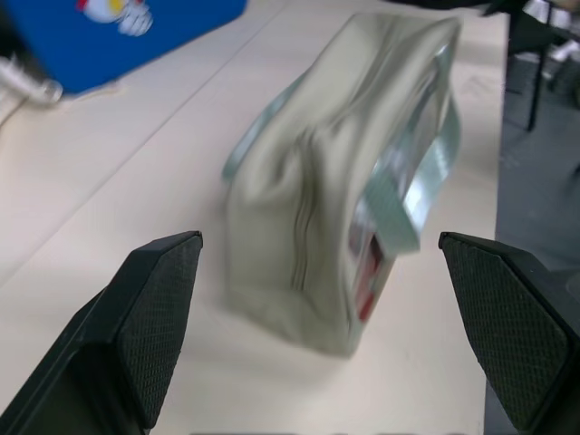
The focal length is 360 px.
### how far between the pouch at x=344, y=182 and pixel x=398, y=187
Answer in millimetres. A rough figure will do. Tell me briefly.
I get 65 mm.

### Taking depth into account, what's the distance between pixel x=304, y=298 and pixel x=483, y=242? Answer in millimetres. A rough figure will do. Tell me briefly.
About 135 mm.

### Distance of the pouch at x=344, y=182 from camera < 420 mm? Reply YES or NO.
YES

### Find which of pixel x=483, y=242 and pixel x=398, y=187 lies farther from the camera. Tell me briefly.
It would be pixel x=398, y=187.

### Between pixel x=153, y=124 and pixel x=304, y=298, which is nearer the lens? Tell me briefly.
Pixel x=304, y=298 is closer.

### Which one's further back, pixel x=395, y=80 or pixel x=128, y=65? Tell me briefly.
I think pixel x=128, y=65.

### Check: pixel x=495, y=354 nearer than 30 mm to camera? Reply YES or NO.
NO

